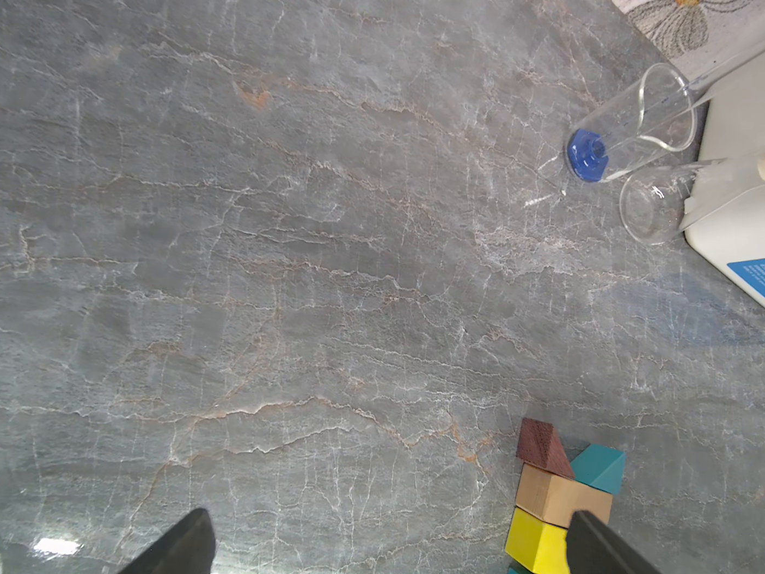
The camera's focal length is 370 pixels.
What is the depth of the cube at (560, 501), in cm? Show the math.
Actual span ≈ 6.4 cm
Opposite edges: (518, 487), (608, 518)
Apparent span = √((608 - 518)² + (518 - 487)²) = 95 px
Depth = focal length · actual span / apparent span = 370 · 6.4 / 95 = 24.9 cm
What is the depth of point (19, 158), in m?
0.175
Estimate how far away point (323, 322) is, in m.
0.224
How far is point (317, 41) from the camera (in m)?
0.234
